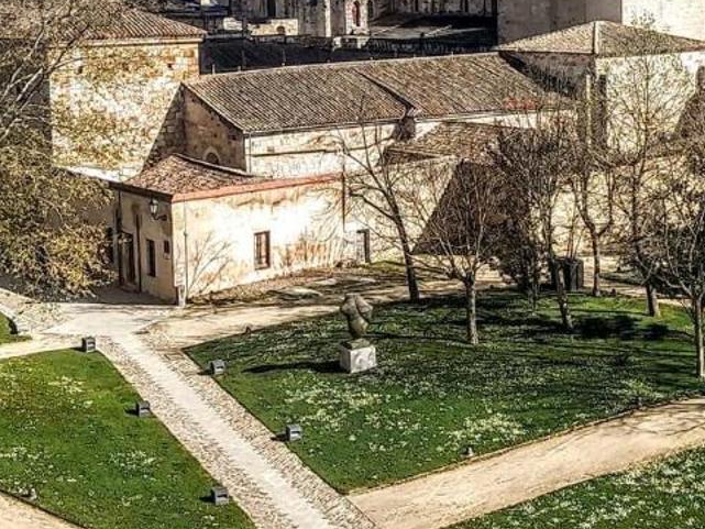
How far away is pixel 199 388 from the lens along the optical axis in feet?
102

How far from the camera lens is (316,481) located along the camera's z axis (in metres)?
25.8

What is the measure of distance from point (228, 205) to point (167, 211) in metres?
1.89

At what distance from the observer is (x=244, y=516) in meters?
24.2

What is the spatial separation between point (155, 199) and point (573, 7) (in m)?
26.3

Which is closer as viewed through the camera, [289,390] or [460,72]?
[289,390]

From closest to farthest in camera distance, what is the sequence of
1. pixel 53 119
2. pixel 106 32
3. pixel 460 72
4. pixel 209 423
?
1. pixel 209 423
2. pixel 53 119
3. pixel 106 32
4. pixel 460 72

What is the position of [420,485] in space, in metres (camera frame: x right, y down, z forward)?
(1.34, 4.19, 25.53)

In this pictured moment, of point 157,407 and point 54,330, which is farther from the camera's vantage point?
point 54,330

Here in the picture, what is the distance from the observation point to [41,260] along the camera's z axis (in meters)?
38.5

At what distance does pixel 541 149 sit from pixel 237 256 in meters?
9.95

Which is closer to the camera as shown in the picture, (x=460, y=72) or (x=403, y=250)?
(x=403, y=250)

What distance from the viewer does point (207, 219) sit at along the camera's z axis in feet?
128

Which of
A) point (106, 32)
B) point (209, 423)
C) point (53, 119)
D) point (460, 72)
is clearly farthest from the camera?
point (460, 72)

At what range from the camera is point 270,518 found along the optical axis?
79.2ft

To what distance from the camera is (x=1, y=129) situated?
105 ft

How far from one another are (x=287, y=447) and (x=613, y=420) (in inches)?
273

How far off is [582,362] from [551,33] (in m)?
26.7

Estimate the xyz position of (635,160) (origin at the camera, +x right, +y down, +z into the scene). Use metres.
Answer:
(8.21, -3.02, 37.23)

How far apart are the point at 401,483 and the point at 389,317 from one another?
11353mm

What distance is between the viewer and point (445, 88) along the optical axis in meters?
47.2

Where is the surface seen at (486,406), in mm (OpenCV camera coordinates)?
(3006, 3108, 29230)

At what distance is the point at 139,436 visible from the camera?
28.0 m
